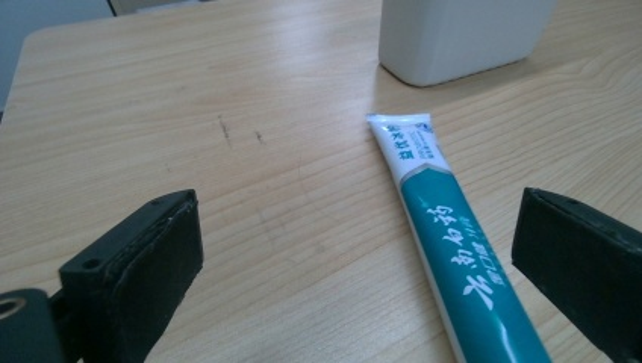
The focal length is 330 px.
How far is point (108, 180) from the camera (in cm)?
20.7
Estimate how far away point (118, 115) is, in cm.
25.5
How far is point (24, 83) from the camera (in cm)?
29.1
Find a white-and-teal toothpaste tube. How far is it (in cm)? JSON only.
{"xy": [494, 336], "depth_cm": 11.6}
